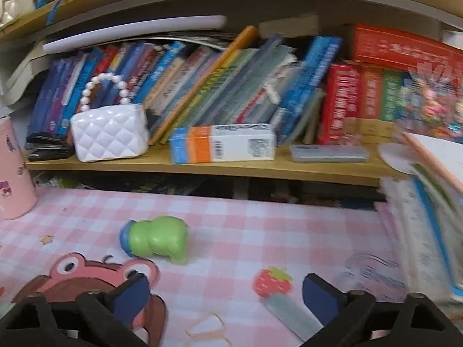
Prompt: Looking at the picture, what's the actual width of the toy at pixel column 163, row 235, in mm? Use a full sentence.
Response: The toy at pixel column 163, row 235 has a width of 42 millimetres.

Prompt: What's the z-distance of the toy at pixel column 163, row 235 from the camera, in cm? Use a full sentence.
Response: Looking through the camera, the toy at pixel column 163, row 235 is about 28.2 centimetres away.

